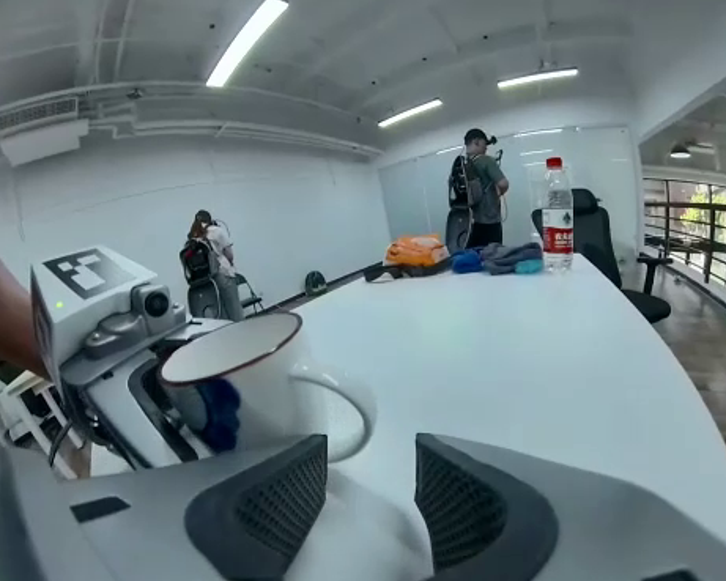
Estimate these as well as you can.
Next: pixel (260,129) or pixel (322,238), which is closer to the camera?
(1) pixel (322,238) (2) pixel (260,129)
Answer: 2
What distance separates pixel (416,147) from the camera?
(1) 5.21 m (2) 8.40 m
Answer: 1
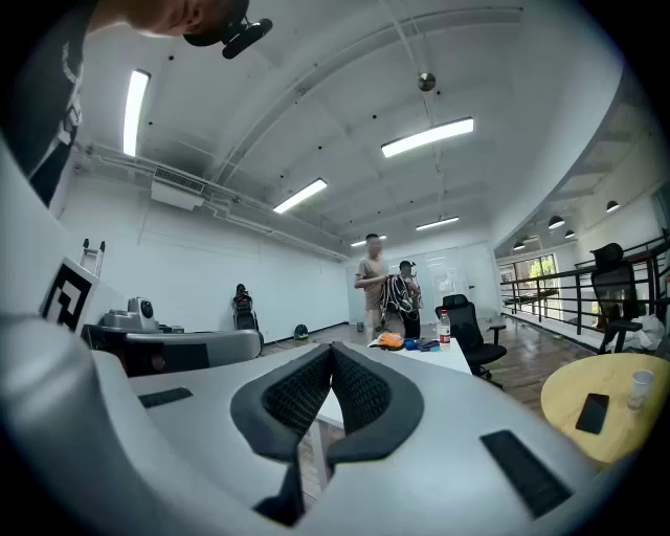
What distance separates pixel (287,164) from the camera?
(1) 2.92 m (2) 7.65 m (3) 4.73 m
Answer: 1
